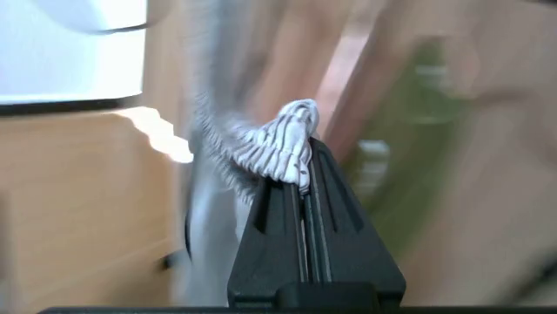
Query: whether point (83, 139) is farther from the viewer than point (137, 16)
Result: yep
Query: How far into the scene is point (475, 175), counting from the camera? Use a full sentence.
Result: The distance between the camera and point (475, 175) comes out to 0.602 meters.
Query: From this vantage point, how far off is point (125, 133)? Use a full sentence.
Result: The distance from the camera to point (125, 133) is 1.528 meters.
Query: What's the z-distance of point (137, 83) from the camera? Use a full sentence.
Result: The distance between the camera and point (137, 83) comes out to 1.294 meters.
